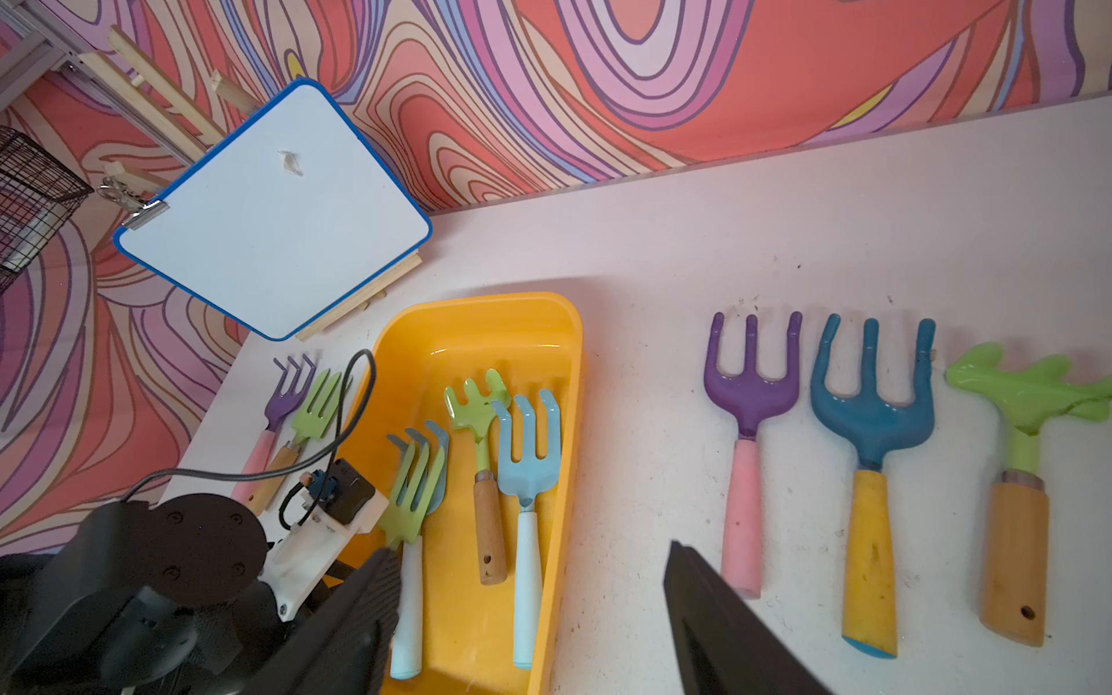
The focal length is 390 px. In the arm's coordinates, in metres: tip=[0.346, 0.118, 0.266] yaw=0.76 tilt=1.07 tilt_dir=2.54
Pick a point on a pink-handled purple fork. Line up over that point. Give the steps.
Pink-handled purple fork: pixel (746, 457)
Where the gripper would land: (661, 598)
Gap right in the image: about 0.081 m
Gap up in the image: about 0.088 m
Image right, in the arm's axes = (cos(yaw), sin(yaw)) = (cos(0.76), sin(0.76)) = (0.725, 0.689)
Image up, in the arm's axes = (-sin(yaw), cos(yaw)) = (-0.689, 0.725)
Move = gap right * image right + gap up * image up = 0.081 * (0.725, 0.689) + 0.088 * (-0.689, 0.725) = (-0.002, 0.120) m
Target = tip + move = (0.346, 0.118) + (-0.002, 0.120) = (0.344, 0.238) m
Length of the move = sqrt((-0.002)^2 + 0.120^2) = 0.120 m
Lined up to begin with (within 0.02 m)? 0.120 >= 0.02, so no
